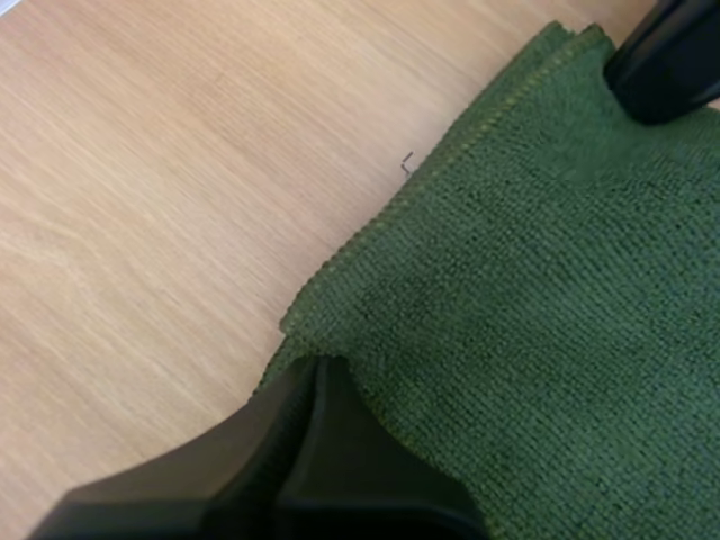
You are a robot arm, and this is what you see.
I'm checking: pixel <599, 291> further than 20 cm from the camera?
No.
Camera distance of pixel <173, 480>?
5.5 cm.
I'm trying to figure out if pixel <126, 61> or pixel <210, 388> is closer to the camera. Which?
Pixel <210, 388>.
What is the Euclidean distance between pixel <599, 291> and pixel <204, 133>?
13.2 cm.
Could you estimate how far pixel <295, 258> is from the camera?
14.0 cm.
